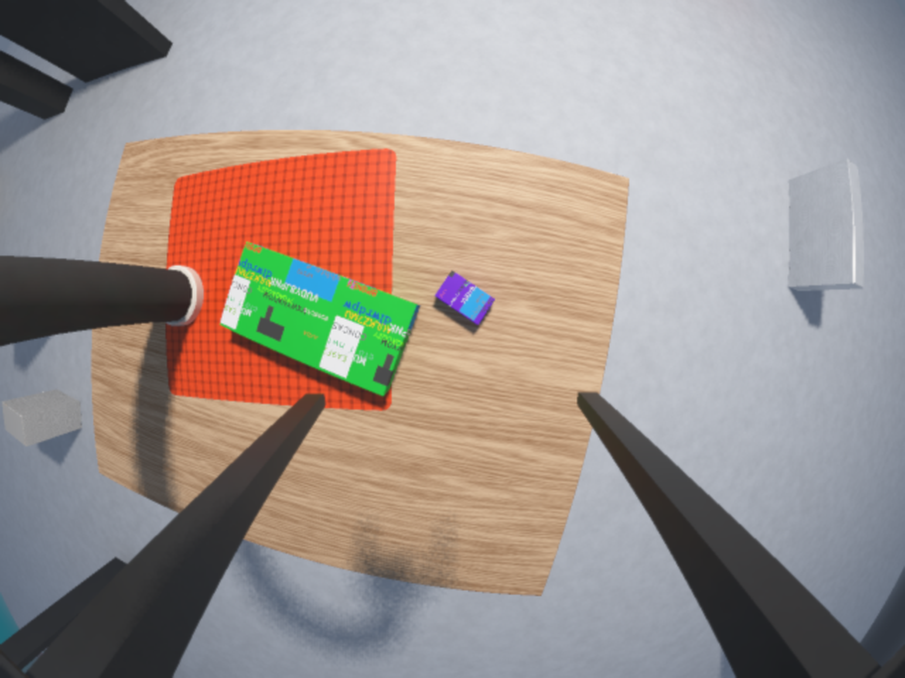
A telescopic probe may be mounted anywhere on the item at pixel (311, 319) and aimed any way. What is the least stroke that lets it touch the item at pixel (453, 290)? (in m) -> 0.022
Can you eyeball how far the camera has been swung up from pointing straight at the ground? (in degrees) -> 4
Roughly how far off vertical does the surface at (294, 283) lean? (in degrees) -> 90
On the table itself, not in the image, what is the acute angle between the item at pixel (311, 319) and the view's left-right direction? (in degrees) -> 21
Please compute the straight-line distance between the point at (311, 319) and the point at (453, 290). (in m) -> 0.173
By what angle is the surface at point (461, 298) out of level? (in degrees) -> 0
